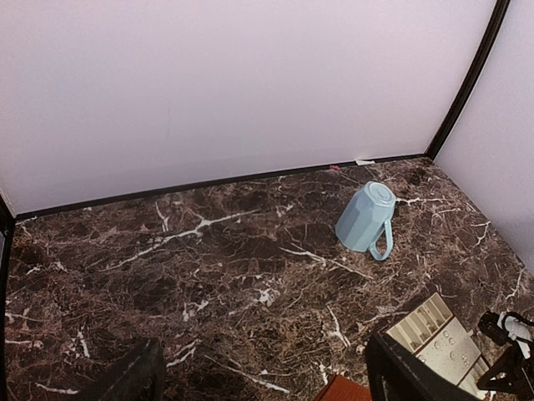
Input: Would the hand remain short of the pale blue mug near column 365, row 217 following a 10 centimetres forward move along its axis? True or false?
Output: True
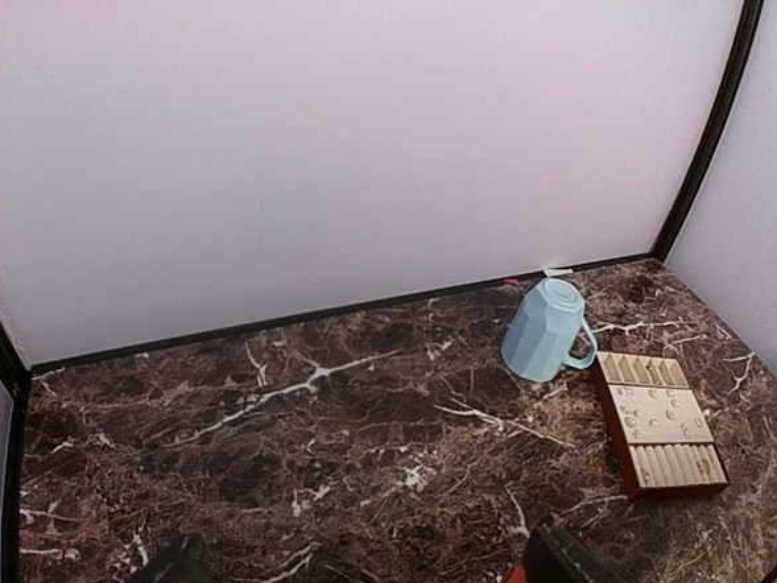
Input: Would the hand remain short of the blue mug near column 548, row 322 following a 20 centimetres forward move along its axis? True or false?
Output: True
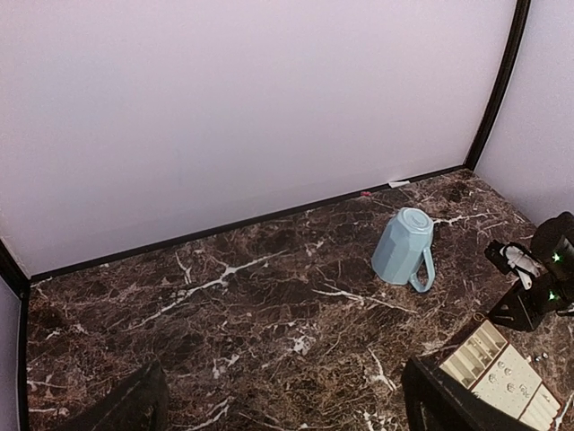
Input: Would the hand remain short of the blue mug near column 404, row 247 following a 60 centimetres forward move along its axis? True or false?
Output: False
